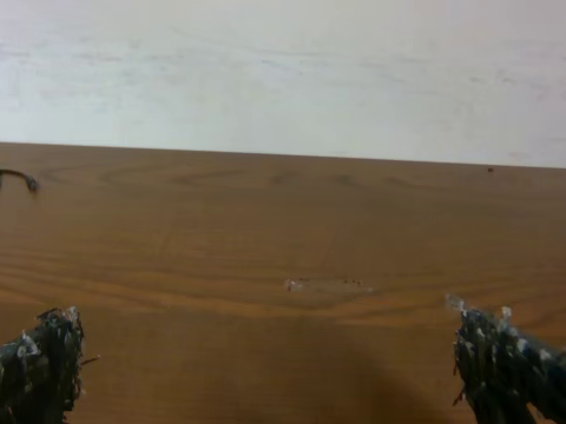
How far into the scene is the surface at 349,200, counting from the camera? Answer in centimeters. Looks like 50.2 cm.
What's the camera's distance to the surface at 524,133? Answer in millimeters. It's roughly 604 mm from the lens.
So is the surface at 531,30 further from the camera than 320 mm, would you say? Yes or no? Yes.
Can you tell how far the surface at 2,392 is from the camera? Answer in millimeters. Somewhere near 67 mm.
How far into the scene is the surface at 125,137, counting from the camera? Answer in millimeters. I'd say 600 mm.
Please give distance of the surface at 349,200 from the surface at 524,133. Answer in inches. Just about 12.5 in.
